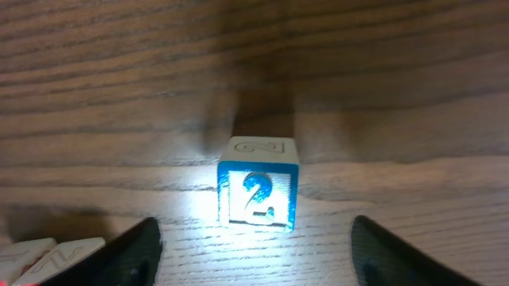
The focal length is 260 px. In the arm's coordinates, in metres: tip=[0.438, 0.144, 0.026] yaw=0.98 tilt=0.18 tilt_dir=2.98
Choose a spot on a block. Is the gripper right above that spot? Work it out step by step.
Block: at (258, 162)
Spot straight below the gripper: (252, 227)
Gap right in the picture ≈ 0.002 m
Gap up in the picture ≈ 0.028 m
Picture right, in the arm's axes = (cos(yaw), sin(yaw)) = (cos(0.98), sin(0.98)) = (0.557, 0.830)
Picture up, in the arm's axes = (-sin(yaw), cos(yaw)) = (-0.830, 0.557)
Move = gap right · picture right + gap up · picture up = 0.002 · (0.557, 0.830) + 0.028 · (-0.830, 0.557) = (-0.022, 0.017) m
Goal = tip + move = (0.438, 0.144) + (-0.022, 0.017) = (0.416, 0.161) m
Length of the move = √((-0.022)² + 0.017²) = 0.028 m
Lined up (within 0.02 m)? 0.028 ≥ 0.02, so no
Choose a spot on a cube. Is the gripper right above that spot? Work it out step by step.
Cube: at (71, 251)
Spot straight below the gripper: (252, 227)
Gap right in the picture ≈ -0.098 m
Gap up in the picture ≈ -0.035 m
Picture right, in the arm's axes = (cos(yaw), sin(yaw)) = (cos(0.98), sin(0.98)) = (0.557, 0.830)
Picture up, in the arm's axes = (-sin(yaw), cos(yaw)) = (-0.830, 0.557)
Move = gap right · picture right + gap up · picture up = -0.098 · (0.557, 0.830) + (-0.035) · (-0.830, 0.557) = (-0.026, -0.101) m
Goal = tip + move = (0.438, 0.144) + (-0.026, -0.101) = (0.412, 0.043) m
Length of the move = √((-0.026)² + (-0.101)²) = 0.104 m
Lined up (within 0.02 m)? 0.104 ≥ 0.02, so no
